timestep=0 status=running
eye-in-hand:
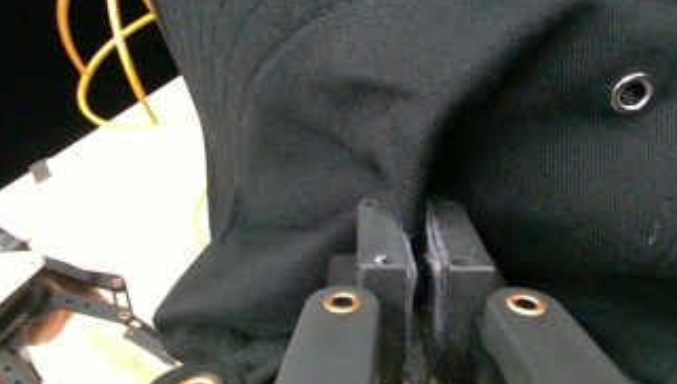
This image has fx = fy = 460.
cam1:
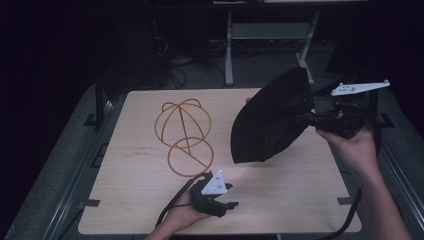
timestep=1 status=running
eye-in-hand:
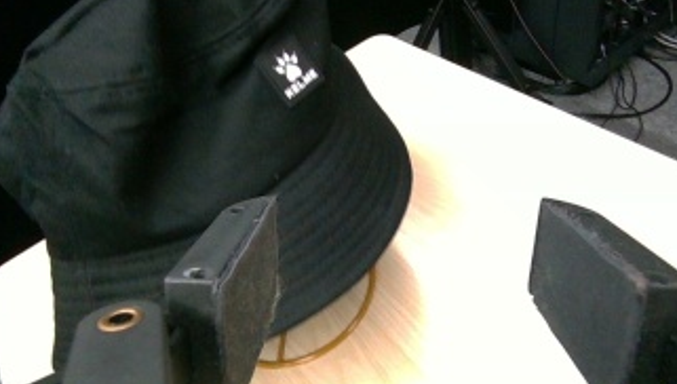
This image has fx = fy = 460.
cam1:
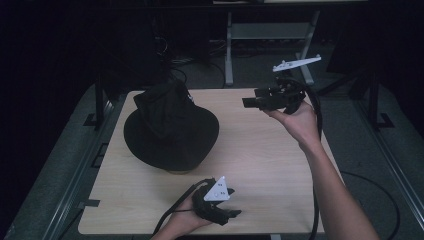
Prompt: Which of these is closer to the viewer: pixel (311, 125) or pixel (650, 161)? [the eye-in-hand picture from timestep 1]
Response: Pixel (311, 125).

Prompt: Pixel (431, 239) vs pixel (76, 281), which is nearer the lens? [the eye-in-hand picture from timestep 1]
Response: Pixel (76, 281).

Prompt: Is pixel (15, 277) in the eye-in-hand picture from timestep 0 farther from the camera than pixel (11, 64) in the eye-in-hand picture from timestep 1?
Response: No.

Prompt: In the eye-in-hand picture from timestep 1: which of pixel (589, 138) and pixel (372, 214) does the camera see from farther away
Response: Pixel (589, 138).

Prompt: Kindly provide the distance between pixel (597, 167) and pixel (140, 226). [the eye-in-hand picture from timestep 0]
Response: 48.6 cm.

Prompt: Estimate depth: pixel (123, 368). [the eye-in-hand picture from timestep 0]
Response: 39.1 cm.

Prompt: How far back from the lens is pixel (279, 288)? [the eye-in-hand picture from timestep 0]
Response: 11.7 cm.

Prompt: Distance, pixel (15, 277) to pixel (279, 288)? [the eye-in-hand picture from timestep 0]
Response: 23.5 cm.

